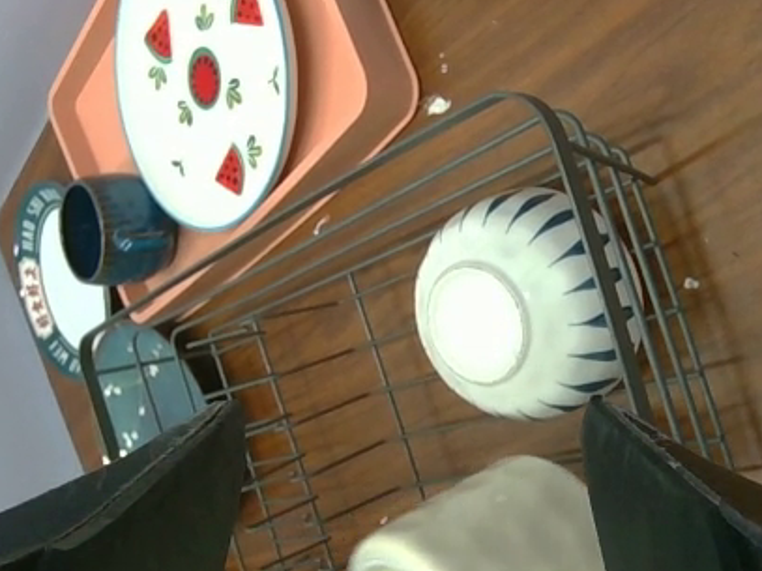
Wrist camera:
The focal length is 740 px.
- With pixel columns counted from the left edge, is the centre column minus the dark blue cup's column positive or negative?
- Positive
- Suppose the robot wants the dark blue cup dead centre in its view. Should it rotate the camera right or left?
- Left
